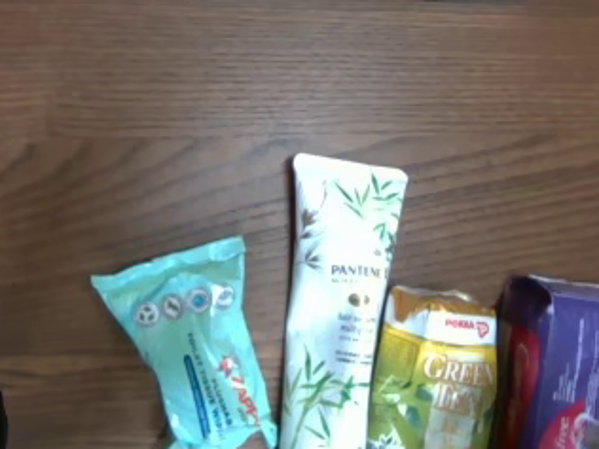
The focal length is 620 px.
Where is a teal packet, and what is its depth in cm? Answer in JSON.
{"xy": [173, 298], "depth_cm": 34.2}
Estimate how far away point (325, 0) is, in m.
0.40
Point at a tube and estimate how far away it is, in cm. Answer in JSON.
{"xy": [345, 192], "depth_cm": 37.4}
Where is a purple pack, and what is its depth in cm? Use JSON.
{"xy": [594, 340], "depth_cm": 36.5}
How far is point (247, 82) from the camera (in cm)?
38.4
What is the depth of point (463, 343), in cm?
35.7
